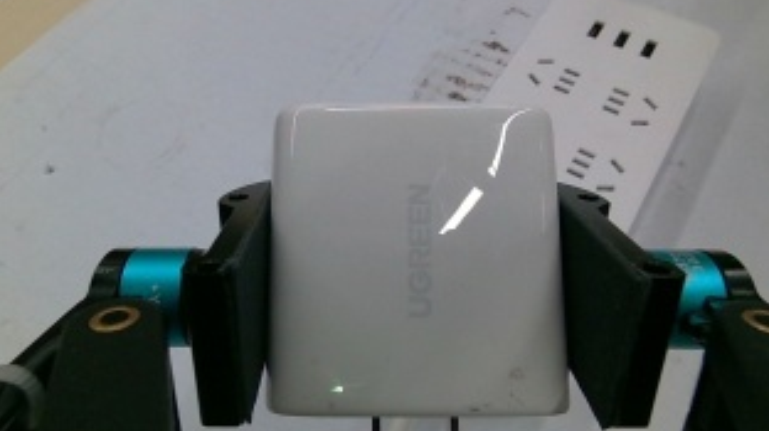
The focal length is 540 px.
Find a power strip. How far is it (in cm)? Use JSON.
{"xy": [607, 65], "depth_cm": 26.8}
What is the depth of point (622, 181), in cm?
23.6
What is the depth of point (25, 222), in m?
0.286
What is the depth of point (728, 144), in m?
0.274
